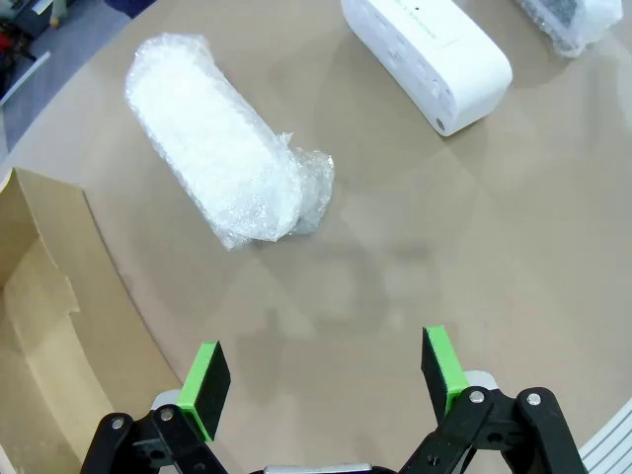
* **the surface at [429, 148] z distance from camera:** 24.7 cm
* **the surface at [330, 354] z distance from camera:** 24.4 cm
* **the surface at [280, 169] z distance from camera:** 17.9 cm
